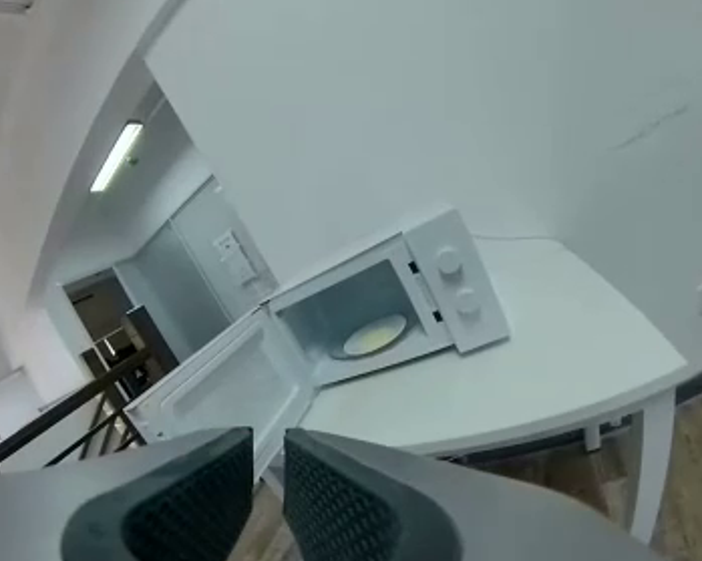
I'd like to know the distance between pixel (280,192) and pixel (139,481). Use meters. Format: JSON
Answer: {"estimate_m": 1.01}
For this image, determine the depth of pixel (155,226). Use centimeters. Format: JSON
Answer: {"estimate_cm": 357}
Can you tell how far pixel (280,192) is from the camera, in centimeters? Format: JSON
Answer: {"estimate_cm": 98}
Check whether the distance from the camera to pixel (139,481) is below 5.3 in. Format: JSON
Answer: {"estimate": true}
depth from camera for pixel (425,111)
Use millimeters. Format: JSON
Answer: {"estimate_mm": 782}
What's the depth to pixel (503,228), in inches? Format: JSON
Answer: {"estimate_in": 33}
